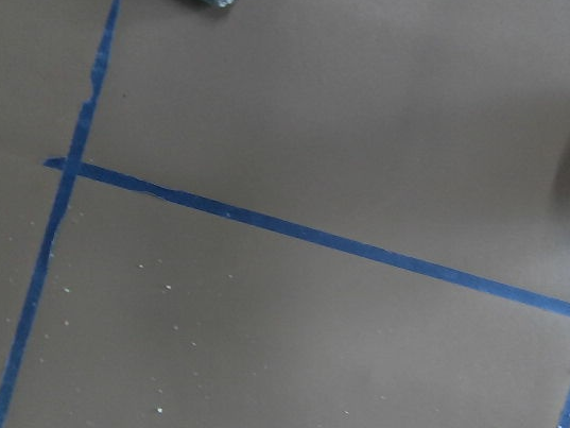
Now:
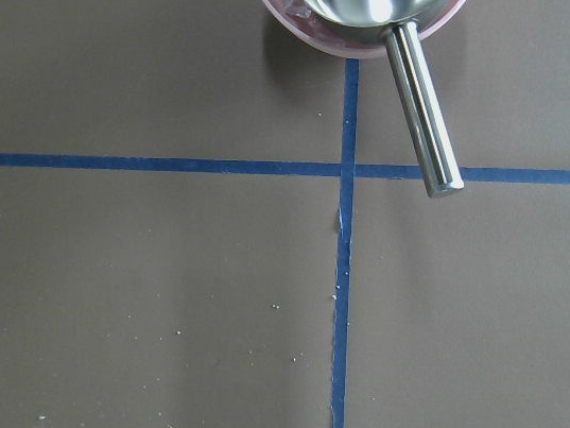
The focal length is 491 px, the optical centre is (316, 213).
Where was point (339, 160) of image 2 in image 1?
out of view
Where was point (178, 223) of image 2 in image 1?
[422, 330]
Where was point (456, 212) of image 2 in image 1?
out of view
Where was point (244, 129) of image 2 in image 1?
[514, 253]
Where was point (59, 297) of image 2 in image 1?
[276, 377]
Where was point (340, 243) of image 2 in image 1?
out of view
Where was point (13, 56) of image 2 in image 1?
[288, 108]
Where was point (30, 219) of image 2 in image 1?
[264, 288]
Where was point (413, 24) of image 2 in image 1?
out of view
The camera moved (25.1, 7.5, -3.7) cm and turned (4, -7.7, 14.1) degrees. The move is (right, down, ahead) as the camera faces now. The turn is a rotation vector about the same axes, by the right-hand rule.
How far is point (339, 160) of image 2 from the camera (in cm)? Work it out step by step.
Match in image 1: out of view, so can't triangulate
Depth by eye: about 36.6 cm
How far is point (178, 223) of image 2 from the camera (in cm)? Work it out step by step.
Match in image 1: (422, 330)
Lens distortion: small
With the camera's turn undone = (422, 330) rotated by (-4, 7.7, -14.1) degrees = (527, 333)
Parallax in x = 527 - 178 = 349 px
Pixels from centre = 527 - 316 = 211 px
Depth = (focal length * move right - pixels from centre * move ahead) / parallax = (491 * 25.1 - 211 * (-3.7)) / 349 = (12324.1 - (-780.7)) / 349 = 13104.8 / 349 = 37.5 cm
